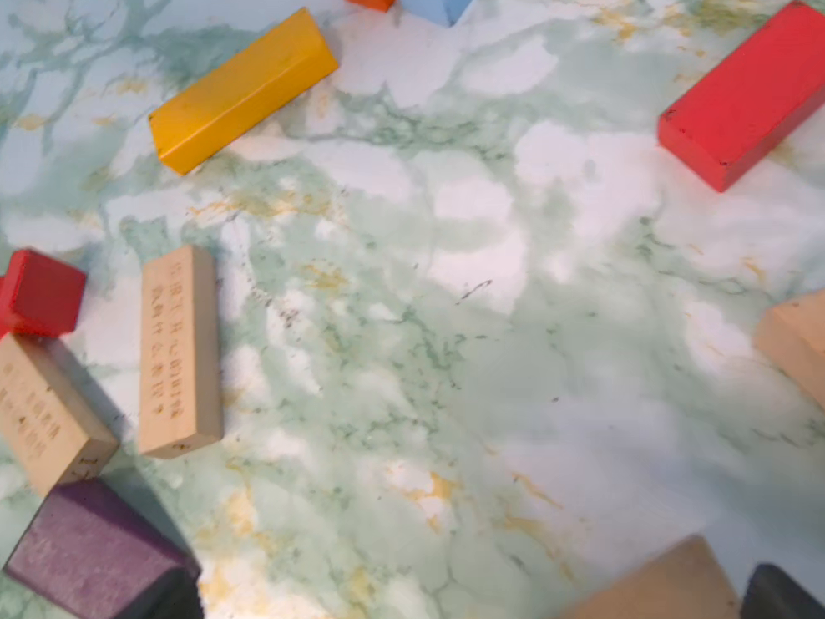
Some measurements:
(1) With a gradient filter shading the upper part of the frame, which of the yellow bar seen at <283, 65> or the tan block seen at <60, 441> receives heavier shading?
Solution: the yellow bar
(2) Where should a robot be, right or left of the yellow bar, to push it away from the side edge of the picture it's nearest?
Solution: left
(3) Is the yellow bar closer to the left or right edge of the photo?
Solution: left
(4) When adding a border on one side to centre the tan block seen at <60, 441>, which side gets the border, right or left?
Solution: left
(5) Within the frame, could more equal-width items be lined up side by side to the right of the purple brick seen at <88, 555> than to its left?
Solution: yes
